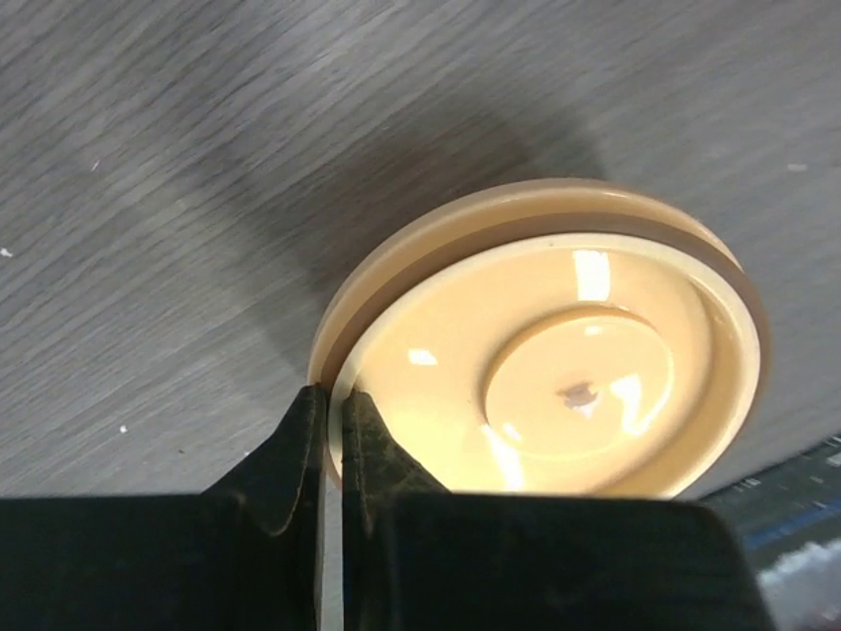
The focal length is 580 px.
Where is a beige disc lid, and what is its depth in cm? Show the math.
Position in the image: (557, 353)
Endpoints: (318, 330), (765, 342)
Size in the image = √((765 − 318)² + (342 − 330)²) = 447 px
Physical size ≈ 10.6 cm
Depth = focal length × physical size ÷ size in the image = 580 × 10.6 ÷ 447 = 13.8 cm
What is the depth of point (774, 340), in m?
0.234
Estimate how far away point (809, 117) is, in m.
0.175
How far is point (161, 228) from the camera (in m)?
0.160
